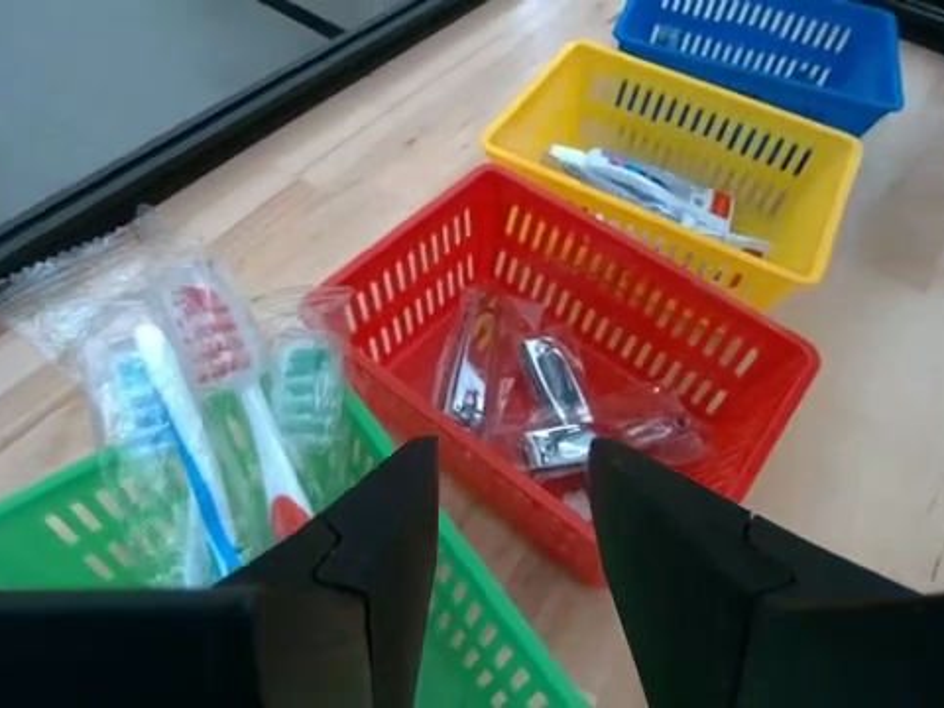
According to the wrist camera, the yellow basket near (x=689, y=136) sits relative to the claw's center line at 2.0 in up.
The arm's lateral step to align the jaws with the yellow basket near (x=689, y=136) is 4.4 in right.
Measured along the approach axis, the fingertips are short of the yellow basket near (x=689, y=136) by 10.4 in.
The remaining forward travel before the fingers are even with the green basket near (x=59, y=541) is 2.5 in.
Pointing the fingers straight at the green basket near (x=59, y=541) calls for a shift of 5.1 in left and 2.4 in down.
